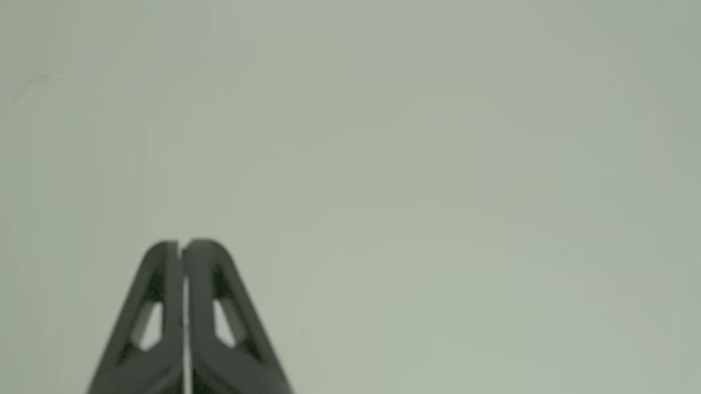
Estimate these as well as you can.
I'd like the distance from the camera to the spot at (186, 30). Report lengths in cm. 53.1
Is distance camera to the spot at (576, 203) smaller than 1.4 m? yep
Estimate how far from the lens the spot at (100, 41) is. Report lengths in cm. 51.7
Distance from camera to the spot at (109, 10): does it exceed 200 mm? yep
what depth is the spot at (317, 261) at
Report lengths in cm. 65.9
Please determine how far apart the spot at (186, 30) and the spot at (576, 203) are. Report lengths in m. 0.394
